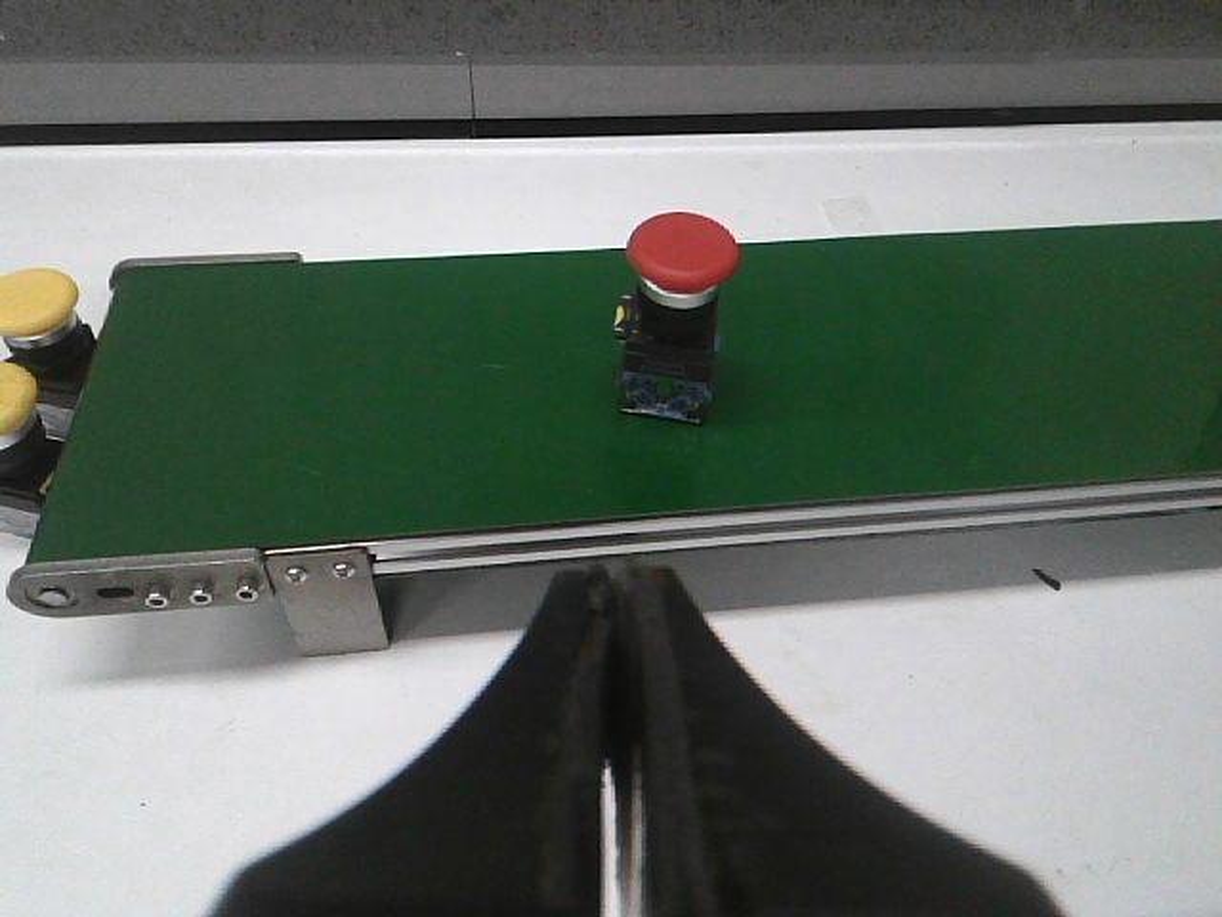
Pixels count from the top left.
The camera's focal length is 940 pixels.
Of the two, the red button near <684, 253> and the yellow button near <35, 295>, which one is farther back? Answer in a sentence.
In terms of distance to the camera, between the red button near <684, 253> and the yellow button near <35, 295> the larger belongs to the yellow button.
How much jaw opening does the red button near <684, 253> require (metres)? Answer in a sentence.
To grasp the red button near <684, 253>, the gripper must open about 0.038 m.
